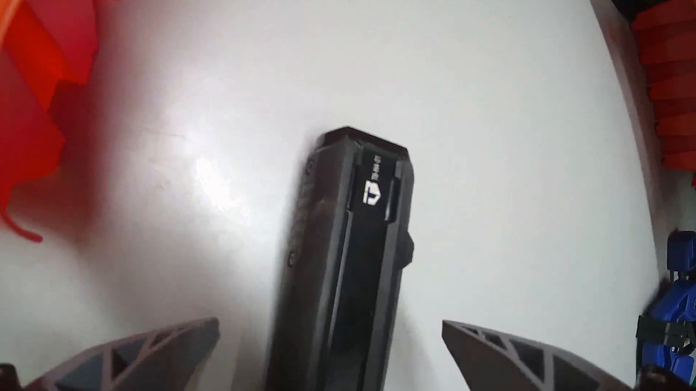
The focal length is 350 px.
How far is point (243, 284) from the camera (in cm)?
12.1
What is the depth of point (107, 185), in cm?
10.4
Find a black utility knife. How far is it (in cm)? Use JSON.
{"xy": [341, 327], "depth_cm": 10.8}
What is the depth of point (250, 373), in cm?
12.2
